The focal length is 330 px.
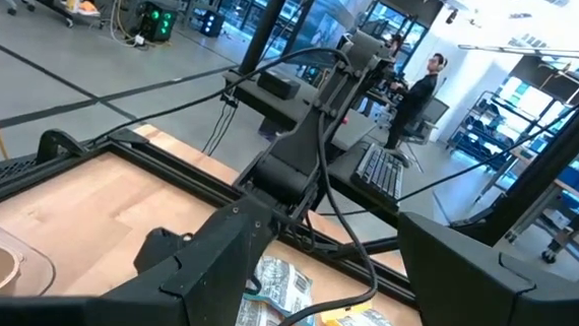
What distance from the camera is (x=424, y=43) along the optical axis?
4.834 meters

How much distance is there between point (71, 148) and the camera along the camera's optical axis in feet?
1.864

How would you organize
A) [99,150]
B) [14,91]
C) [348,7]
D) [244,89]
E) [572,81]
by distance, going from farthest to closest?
[572,81] → [14,91] → [348,7] → [244,89] → [99,150]

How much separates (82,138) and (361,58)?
2.106 meters

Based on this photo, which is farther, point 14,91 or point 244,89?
point 14,91

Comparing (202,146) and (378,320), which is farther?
(202,146)

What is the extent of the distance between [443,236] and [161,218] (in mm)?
547

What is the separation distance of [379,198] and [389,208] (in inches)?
1.49

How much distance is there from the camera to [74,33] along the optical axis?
11.029 feet

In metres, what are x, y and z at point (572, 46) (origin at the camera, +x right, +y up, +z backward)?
(3.308, 1.366, -3.801)

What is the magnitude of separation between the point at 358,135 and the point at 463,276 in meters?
1.096

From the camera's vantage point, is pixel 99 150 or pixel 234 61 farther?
pixel 234 61

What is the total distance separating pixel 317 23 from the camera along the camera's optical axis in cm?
96.4

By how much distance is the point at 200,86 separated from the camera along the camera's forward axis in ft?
12.291

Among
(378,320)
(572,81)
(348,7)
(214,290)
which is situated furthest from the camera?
(572,81)

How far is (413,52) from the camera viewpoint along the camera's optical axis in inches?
193.32

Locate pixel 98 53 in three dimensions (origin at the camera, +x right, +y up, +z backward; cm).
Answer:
(-187.4, 107.4, -321.3)

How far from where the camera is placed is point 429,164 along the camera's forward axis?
4383 mm

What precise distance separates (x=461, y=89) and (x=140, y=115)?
4362mm

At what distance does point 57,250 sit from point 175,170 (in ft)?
0.954

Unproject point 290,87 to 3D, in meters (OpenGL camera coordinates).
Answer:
(0.002, 0.235, -1.035)

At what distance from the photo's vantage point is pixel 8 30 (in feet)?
8.986

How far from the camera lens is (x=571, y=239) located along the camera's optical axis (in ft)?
11.772
